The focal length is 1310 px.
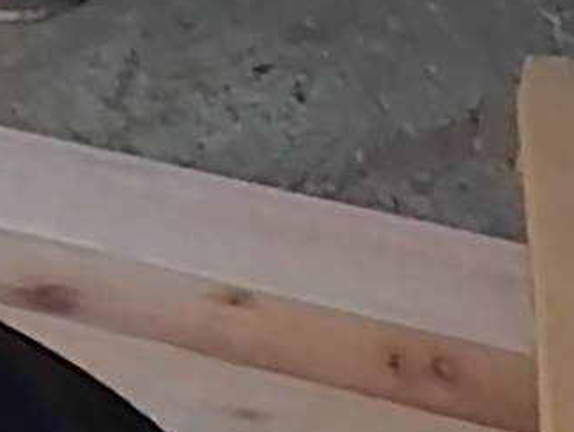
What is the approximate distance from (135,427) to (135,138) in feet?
3.44

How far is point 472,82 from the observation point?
141.0 cm

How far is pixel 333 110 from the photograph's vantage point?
1298 mm

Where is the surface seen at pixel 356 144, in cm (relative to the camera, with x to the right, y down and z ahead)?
(6.8, -7.0, 128.1)

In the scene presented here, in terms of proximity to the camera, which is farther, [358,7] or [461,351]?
[358,7]

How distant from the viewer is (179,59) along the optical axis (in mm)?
1378

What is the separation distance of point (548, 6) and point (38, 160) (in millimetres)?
631

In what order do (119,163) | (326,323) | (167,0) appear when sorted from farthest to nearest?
(167,0)
(119,163)
(326,323)

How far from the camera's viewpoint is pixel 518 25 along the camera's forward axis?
1479mm

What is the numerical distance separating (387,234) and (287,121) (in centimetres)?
22.4

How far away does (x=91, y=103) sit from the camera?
1.32m

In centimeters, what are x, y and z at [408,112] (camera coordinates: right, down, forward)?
(12.9, -11.0, 139.4)

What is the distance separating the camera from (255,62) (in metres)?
1.35

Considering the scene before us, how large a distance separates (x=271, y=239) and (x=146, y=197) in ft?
0.39

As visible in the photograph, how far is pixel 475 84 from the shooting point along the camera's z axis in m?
1.41

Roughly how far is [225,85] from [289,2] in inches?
5.78

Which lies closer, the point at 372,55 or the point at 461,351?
the point at 461,351

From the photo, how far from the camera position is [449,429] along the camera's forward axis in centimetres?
91.3

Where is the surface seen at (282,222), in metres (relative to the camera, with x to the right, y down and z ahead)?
(-0.004, 0.005, 1.105)

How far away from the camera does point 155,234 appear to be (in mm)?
1107

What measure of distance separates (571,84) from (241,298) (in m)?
0.32

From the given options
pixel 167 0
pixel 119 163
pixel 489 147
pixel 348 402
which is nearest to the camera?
pixel 348 402

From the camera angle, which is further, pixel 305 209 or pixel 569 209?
pixel 305 209
